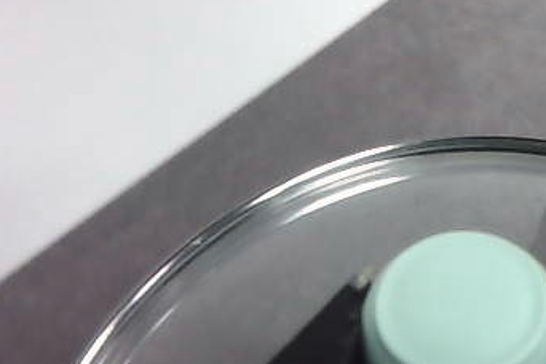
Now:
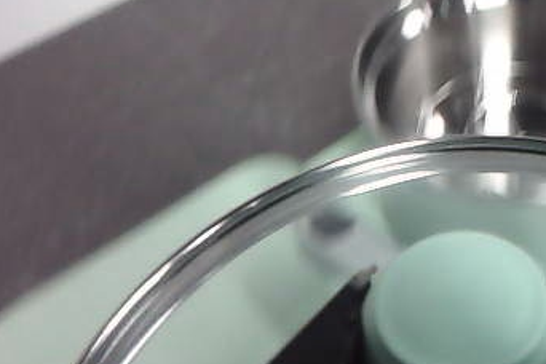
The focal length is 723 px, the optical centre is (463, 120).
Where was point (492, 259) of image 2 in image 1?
moved
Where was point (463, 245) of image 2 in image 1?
moved
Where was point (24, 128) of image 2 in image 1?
out of view
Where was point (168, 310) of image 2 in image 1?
moved
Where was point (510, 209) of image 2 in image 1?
out of view
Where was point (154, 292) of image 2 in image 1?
moved
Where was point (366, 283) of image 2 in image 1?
on the gripper
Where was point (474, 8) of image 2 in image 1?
out of view
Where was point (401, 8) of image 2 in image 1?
out of view
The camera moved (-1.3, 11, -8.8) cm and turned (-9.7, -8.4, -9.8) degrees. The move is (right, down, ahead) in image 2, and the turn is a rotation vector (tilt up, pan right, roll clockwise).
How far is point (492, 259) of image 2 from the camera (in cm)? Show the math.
Match in image 1: it moved, so can't triangulate
Depth by eye ~ 10.3 cm
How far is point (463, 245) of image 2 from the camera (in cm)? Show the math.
Match in image 1: it moved, so can't triangulate
Depth by eye ~ 10.5 cm
